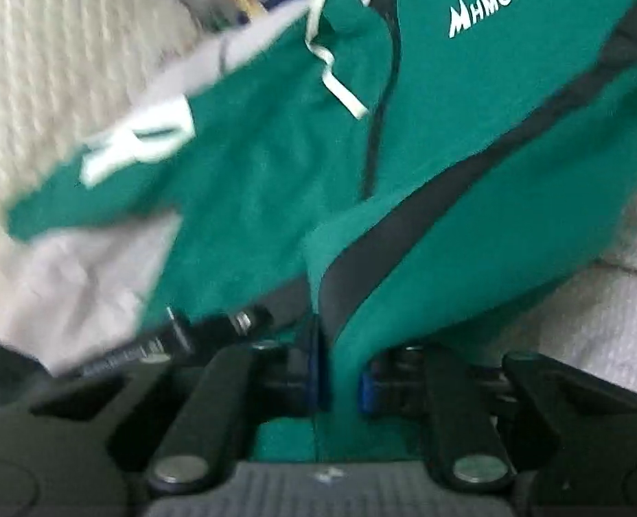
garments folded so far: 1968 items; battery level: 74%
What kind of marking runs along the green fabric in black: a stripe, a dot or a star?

Stripe

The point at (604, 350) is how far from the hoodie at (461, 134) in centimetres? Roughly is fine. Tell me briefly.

The estimated distance from the point at (604, 350) to the hoodie at (461, 134) is 19 centimetres.

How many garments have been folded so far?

1968 items

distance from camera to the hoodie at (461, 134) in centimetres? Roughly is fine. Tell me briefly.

The hoodie at (461, 134) has a depth from the camera of 36 centimetres.

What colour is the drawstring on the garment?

White

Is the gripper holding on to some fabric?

Yes, it is

